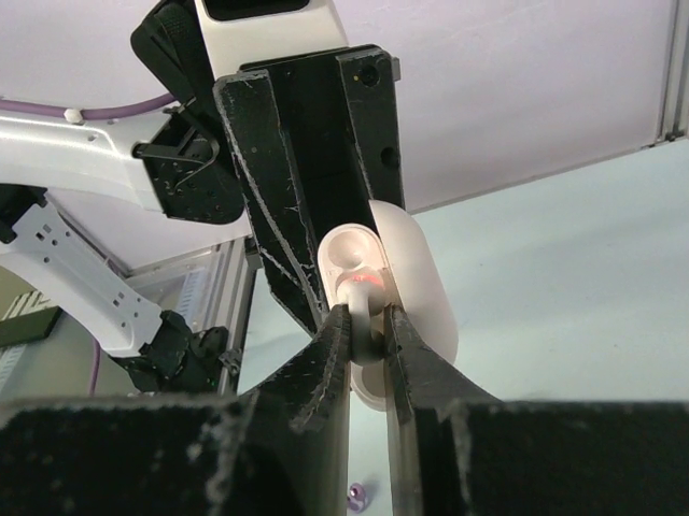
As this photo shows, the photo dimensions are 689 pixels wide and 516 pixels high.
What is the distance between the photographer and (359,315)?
0.134 metres

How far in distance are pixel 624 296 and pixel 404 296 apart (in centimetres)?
50.4

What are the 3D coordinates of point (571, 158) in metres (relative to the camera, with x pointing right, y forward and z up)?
(0.378, 0.750, 0.166)

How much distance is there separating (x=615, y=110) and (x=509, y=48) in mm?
206

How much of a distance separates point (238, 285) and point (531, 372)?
1.612 feet

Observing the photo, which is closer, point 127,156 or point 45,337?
point 127,156

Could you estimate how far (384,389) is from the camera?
8.0 cm

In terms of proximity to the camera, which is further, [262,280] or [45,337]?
[45,337]

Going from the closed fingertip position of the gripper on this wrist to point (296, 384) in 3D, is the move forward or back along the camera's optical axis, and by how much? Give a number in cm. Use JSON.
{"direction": "back", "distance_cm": 6.7}

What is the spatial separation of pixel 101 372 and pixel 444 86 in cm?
69.9

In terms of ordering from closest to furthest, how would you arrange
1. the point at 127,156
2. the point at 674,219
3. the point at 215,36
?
the point at 215,36, the point at 127,156, the point at 674,219

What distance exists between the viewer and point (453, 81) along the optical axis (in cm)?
66.4

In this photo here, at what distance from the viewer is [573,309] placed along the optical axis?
0.542 meters

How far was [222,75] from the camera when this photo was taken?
0.583 feet

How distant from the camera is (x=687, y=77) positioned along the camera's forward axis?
624 millimetres

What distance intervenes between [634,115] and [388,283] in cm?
73.7

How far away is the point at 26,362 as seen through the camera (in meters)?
0.872

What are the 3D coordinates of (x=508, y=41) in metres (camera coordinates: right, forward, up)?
(0.226, 0.623, 0.298)

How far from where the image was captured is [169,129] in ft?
1.030

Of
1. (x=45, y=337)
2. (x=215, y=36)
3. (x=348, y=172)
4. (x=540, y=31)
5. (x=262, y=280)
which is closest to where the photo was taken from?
(x=215, y=36)

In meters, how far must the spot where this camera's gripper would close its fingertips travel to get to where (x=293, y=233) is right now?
0.049

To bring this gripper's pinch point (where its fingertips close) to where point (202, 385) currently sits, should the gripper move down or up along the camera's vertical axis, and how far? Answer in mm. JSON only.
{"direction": "down", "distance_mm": 155}

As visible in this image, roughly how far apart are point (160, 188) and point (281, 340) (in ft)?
1.309

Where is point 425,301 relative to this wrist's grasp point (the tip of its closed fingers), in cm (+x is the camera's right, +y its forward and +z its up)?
(1.6, -1.3, 0.5)

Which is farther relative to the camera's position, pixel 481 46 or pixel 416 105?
pixel 416 105

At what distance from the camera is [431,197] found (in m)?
0.814

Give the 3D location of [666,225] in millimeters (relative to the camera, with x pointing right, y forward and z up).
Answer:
(417, 572, 43)
